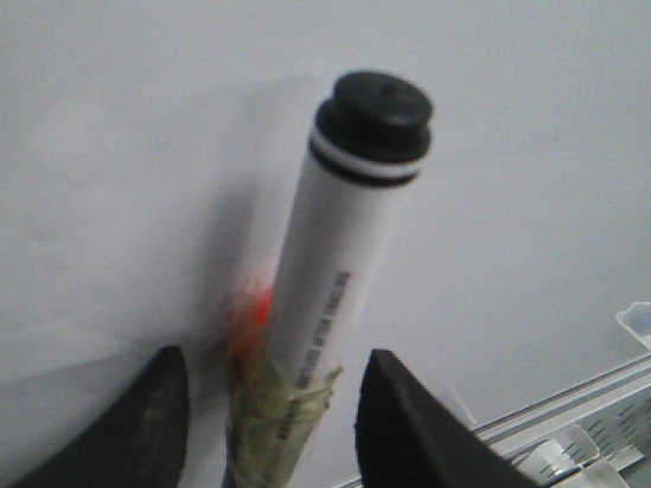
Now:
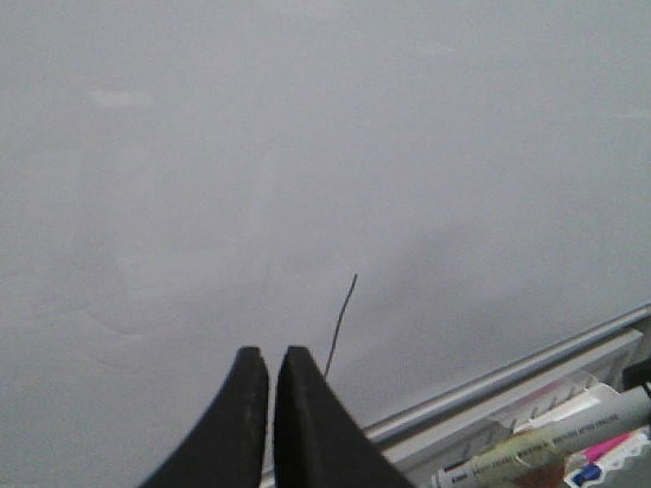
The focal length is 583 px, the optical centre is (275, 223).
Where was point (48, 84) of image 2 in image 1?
out of view
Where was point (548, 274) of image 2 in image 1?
out of view
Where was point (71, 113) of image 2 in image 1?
out of view
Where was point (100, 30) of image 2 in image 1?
out of view
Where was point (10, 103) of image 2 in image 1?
out of view
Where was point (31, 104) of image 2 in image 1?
out of view
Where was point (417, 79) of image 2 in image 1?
out of view
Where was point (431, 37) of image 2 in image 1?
out of view
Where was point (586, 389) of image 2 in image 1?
out of view
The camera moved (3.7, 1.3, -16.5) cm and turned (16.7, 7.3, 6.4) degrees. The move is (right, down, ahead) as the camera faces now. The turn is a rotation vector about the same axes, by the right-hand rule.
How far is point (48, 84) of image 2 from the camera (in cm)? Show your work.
In image 1: out of view, so can't triangulate
Estimated depth ≈ 20.0 cm
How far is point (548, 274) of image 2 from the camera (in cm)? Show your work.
In image 1: out of view, so can't triangulate
Estimated depth ≈ 49.2 cm
